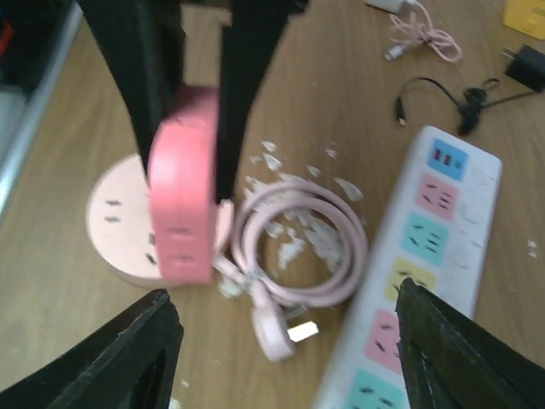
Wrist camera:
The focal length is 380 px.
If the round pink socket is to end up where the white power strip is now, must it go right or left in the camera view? right
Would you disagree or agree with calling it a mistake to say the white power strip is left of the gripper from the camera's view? agree
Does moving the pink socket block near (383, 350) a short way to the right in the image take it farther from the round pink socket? yes
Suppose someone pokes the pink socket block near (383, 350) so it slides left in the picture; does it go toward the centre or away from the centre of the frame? toward the centre
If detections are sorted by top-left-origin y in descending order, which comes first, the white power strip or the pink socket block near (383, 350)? the pink socket block
